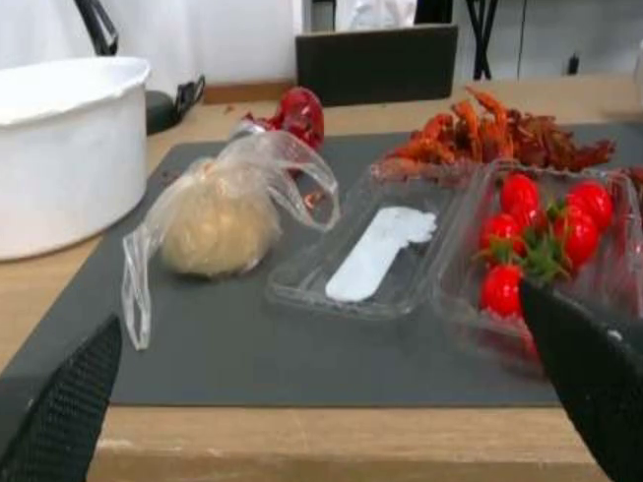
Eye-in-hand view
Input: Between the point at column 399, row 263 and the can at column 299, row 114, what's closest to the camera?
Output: The point at column 399, row 263.
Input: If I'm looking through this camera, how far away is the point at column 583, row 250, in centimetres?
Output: 32.1cm.
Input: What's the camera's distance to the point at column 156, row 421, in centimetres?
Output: 23.1cm.
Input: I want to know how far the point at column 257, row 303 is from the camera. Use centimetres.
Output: 31.0cm.
